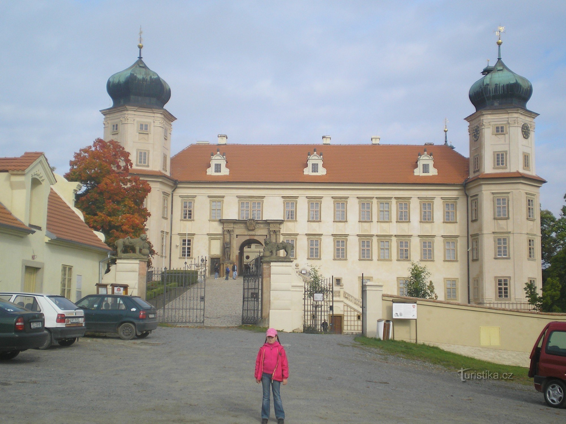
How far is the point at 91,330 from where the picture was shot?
1998 cm

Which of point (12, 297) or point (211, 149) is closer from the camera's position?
point (12, 297)

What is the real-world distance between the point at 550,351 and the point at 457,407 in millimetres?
2749

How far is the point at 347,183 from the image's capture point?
2089 inches

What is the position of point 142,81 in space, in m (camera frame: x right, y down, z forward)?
(-10.29, -9.59, 49.97)

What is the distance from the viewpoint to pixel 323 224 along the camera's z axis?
2090 inches

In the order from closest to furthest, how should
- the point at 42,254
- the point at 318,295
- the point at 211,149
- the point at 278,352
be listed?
the point at 278,352, the point at 42,254, the point at 318,295, the point at 211,149

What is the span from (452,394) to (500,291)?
117 feet

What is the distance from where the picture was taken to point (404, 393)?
13.4 m

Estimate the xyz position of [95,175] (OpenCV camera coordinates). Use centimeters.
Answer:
(-1064, -208, 3869)

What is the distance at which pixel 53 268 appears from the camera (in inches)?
885

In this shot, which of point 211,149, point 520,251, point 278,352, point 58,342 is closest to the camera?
point 278,352

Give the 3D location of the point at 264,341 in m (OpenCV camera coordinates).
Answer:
(-0.57, 3.94, 20.77)

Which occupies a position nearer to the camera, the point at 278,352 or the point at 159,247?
the point at 278,352

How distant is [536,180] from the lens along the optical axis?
161 ft

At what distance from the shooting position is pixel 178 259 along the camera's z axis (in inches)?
2058

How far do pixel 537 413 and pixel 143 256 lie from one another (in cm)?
1665

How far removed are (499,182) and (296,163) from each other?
15923mm

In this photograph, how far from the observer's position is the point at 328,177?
53.6 m

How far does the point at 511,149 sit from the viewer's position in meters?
49.1

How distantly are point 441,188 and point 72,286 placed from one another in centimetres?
3509

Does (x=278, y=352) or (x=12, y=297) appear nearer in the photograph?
(x=278, y=352)

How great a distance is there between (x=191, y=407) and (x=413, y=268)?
37.8 m
